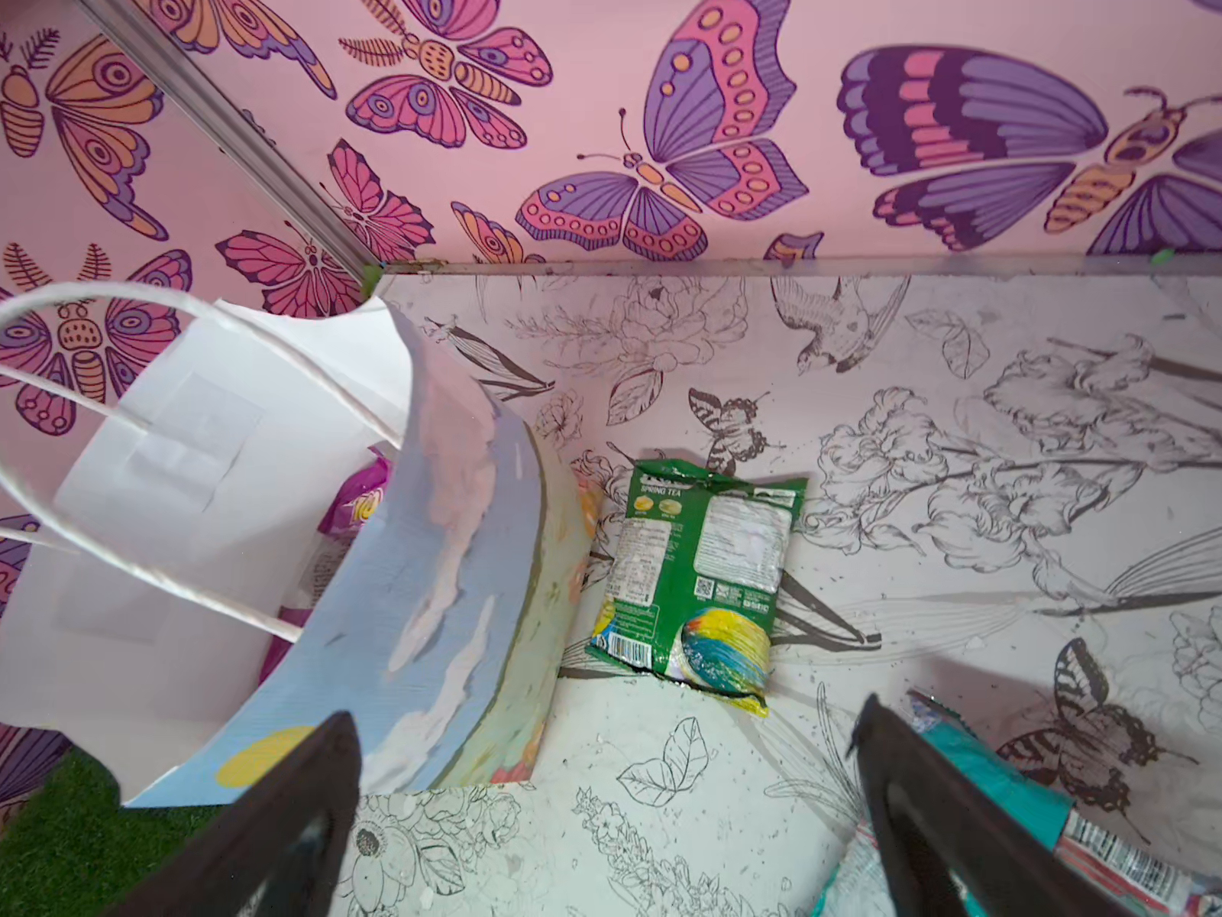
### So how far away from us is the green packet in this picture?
about 35.0 centimetres

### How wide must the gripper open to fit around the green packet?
about 11.7 centimetres

